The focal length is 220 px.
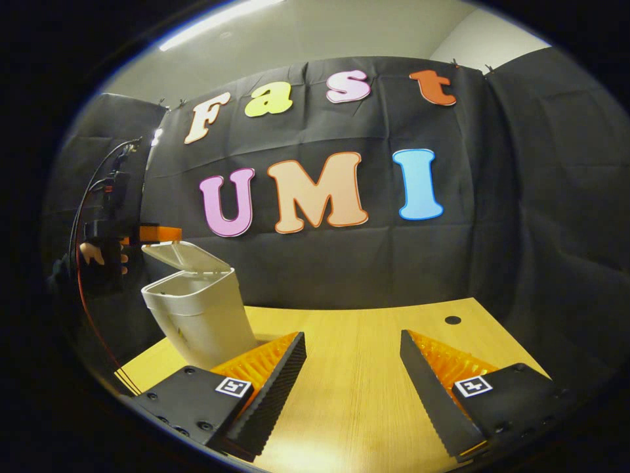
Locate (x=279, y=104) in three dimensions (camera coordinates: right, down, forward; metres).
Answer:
(-0.198, -0.700, 0.826)

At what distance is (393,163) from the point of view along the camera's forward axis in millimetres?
717

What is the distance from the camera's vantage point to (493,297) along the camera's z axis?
63.6 cm

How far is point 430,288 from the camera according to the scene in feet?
2.319

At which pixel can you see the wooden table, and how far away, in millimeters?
(356, 381), 355 millimeters

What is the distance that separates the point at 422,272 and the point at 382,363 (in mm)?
437

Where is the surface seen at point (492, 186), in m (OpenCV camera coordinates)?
(0.675, -0.249, 0.618)

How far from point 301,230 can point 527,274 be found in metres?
0.957

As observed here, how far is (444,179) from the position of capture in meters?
0.670

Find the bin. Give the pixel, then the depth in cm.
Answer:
[202, 315], 34.5 cm

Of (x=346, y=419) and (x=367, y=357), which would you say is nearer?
(x=346, y=419)

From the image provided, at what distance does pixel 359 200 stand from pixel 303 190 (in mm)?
215

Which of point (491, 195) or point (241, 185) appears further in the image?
point (241, 185)

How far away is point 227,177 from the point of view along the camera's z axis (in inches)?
34.85

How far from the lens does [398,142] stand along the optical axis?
0.708 m

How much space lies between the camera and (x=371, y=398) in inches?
11.54

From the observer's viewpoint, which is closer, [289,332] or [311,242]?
[289,332]

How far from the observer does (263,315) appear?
30.50 inches

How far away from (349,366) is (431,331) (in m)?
0.268
